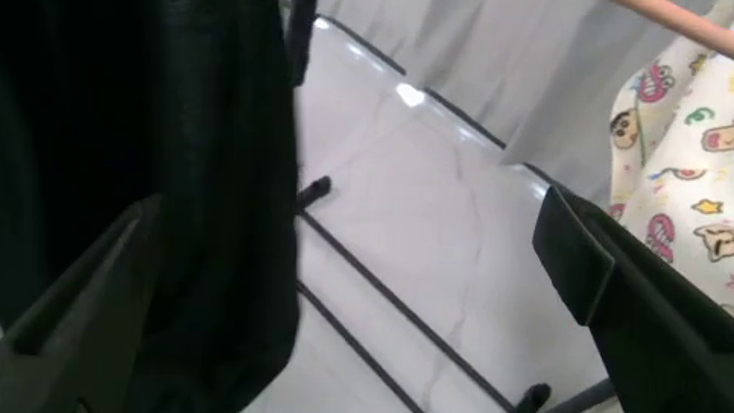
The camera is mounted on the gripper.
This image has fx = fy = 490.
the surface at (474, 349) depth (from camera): 1176 mm
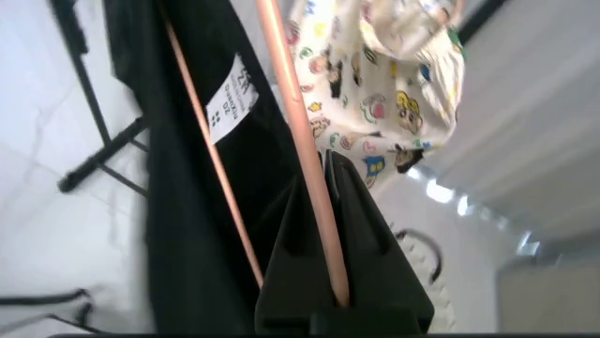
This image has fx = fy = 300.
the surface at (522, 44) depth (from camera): 1011 mm
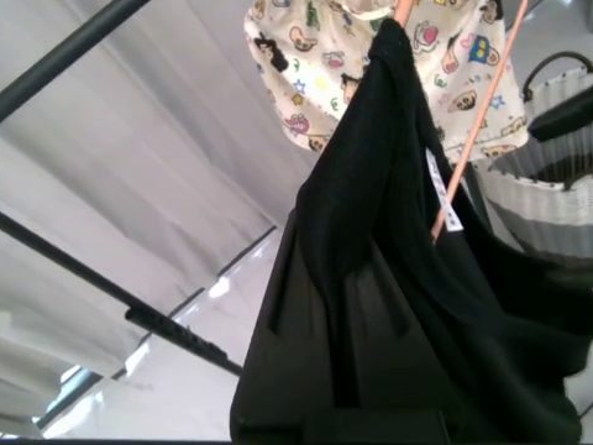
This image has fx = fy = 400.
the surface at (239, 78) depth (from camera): 1374 mm
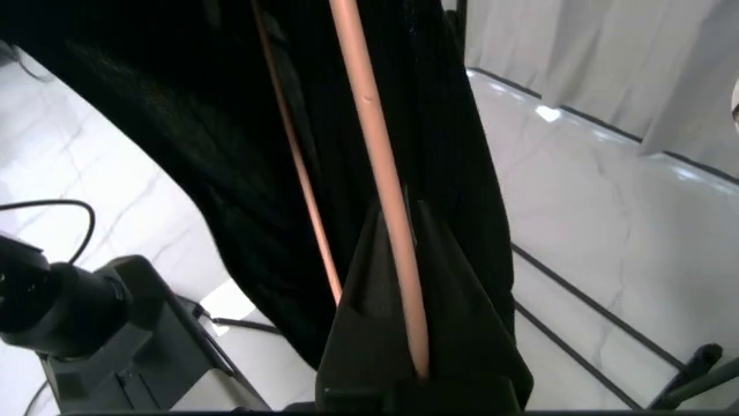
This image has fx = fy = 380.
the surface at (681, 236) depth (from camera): 1141 mm
